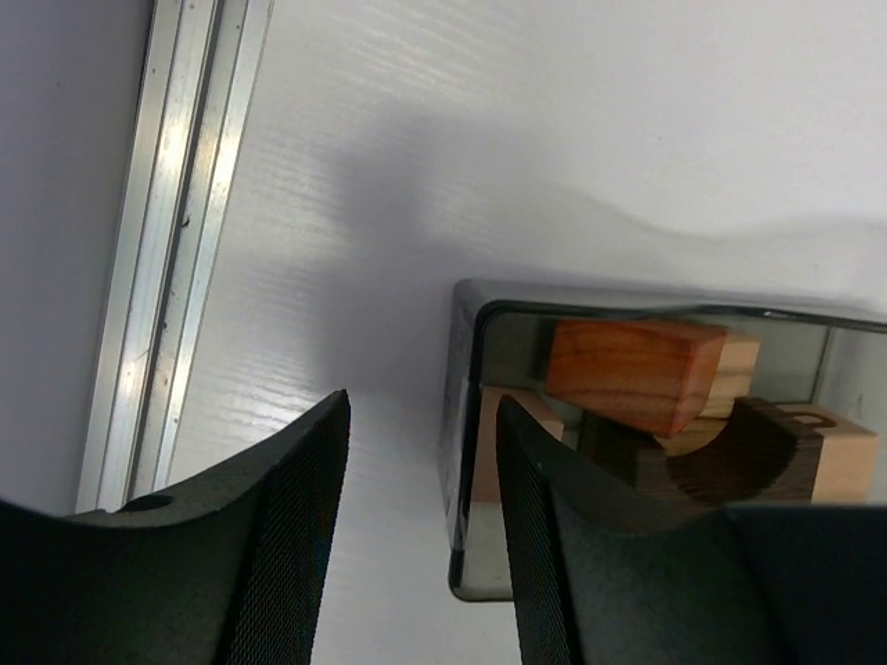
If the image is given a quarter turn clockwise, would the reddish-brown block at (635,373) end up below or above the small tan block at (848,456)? above
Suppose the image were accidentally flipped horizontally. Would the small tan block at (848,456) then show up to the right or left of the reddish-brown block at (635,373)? left
